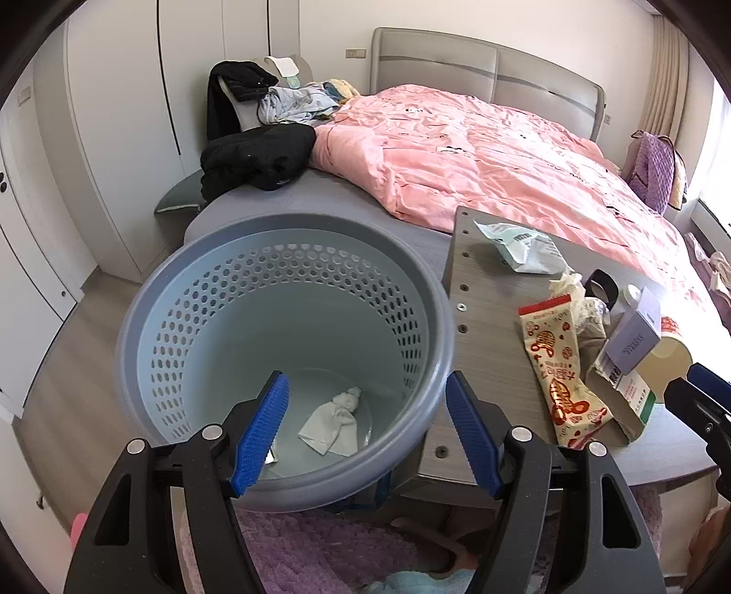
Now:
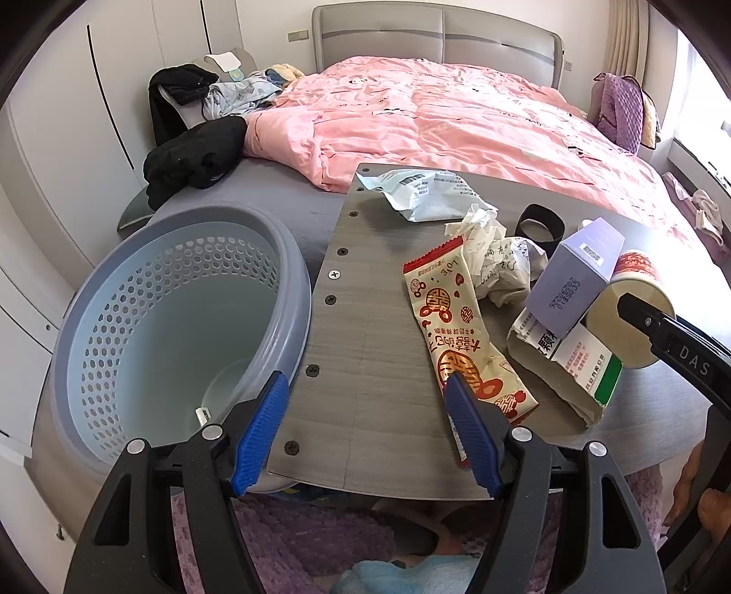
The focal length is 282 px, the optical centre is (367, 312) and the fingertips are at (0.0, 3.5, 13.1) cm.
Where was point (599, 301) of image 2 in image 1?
[652, 351]
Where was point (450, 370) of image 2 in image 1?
[556, 393]
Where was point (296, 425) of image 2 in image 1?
[443, 431]
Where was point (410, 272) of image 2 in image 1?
[526, 315]
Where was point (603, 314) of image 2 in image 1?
[651, 360]
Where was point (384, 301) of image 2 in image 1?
[502, 336]
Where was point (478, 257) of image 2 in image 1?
[575, 311]
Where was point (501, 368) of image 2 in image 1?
[586, 393]
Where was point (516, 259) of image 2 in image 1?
[599, 316]
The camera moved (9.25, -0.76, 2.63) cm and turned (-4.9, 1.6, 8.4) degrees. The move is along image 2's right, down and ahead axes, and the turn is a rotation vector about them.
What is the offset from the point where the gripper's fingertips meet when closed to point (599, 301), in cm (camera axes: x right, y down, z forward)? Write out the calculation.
Match in image 1: (652, 351)
Lens distortion: too large to triangulate
Depth by eye ~ 13.8 cm
Right of the camera ~ 15.2 cm
Down from the camera ~ -0.7 cm
From the fingertips = (right, down, depth) - fingertips = (15.2, -0.7, 13.8) - (0.0, 3.5, 13.1) = (15.2, -4.2, 0.7) cm
Is that point where the fingertips would close? no
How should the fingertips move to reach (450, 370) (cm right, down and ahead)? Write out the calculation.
Match in image 1: (556, 393)
Lens distortion: too large to triangulate
Depth by eye ~ 14.2 cm
Right of the camera ~ 4.4 cm
Down from the camera ~ 3.1 cm
From the fingertips = (right, down, depth) - fingertips = (4.4, 3.1, 14.2) - (0.0, 3.5, 13.1) = (4.4, -0.4, 1.1) cm
Is that point where the fingertips would close? maybe
